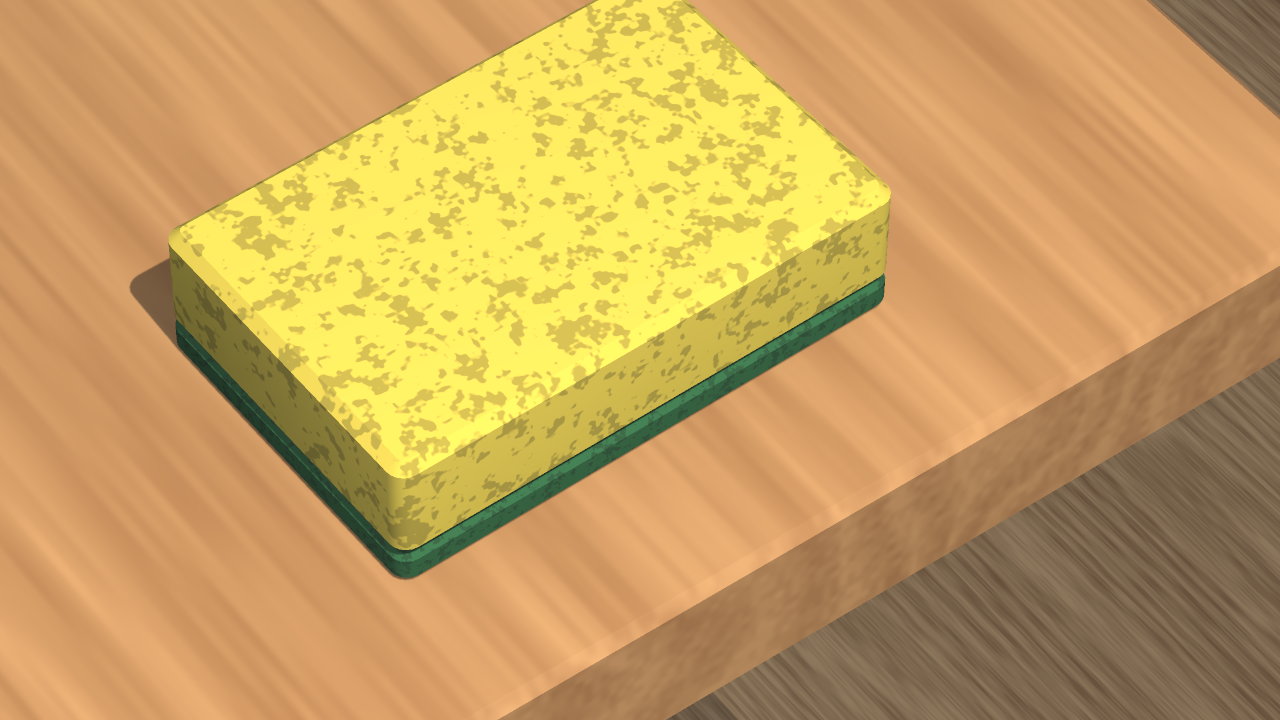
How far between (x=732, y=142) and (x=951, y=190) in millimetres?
49

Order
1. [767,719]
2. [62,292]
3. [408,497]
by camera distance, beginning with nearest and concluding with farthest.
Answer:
[408,497] → [62,292] → [767,719]

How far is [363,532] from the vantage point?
851 mm

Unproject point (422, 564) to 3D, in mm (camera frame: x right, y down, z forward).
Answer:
(-34, 32, 847)

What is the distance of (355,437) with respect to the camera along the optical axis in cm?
83.4

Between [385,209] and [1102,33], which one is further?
[1102,33]

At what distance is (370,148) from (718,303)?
6.4cm

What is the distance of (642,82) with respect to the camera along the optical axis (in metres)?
0.882

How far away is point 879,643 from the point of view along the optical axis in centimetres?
188.0

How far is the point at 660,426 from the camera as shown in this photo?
867 mm

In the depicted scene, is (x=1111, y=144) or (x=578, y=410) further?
(x=1111, y=144)

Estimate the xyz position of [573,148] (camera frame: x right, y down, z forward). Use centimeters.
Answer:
(-1.1, -3.4, 87.3)

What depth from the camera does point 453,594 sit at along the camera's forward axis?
2.780 ft

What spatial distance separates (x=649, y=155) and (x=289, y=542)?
0.284ft

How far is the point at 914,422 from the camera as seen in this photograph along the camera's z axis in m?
0.872

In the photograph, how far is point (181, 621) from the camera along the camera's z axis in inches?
33.20

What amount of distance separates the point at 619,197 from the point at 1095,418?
3.57 inches
